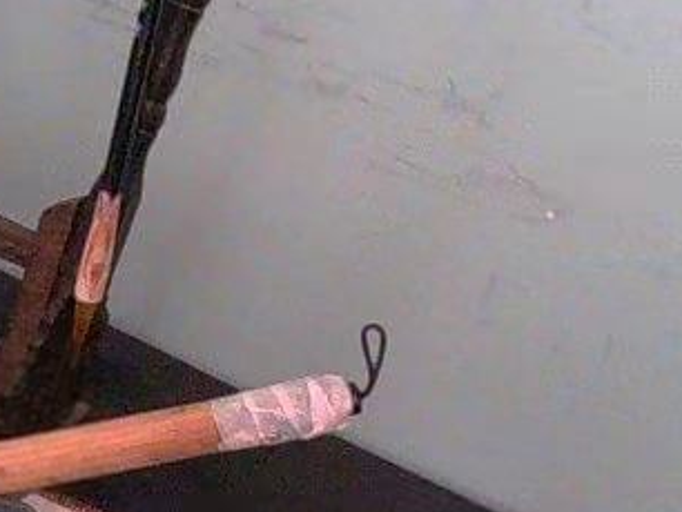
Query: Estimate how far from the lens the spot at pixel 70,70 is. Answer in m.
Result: about 0.450 meters
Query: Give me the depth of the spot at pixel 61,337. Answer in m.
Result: about 0.288 meters
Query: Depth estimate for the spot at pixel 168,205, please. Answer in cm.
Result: about 46.1 centimeters
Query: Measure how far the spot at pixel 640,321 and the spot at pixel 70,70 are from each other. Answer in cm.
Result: about 31.1 centimeters
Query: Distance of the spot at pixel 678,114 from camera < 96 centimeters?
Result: yes
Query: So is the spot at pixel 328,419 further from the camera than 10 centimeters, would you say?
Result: yes
